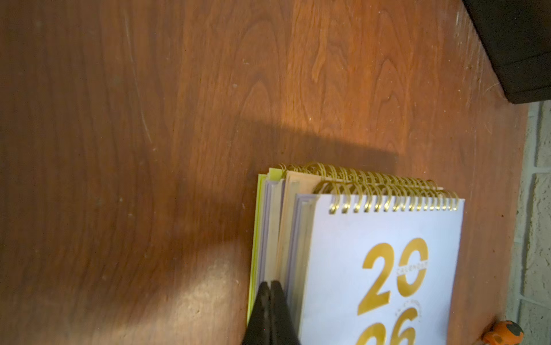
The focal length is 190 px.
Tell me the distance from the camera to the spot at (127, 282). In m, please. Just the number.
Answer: 0.098
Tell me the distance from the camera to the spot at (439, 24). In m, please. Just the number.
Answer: 0.224
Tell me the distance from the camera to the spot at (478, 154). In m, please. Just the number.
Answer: 0.296
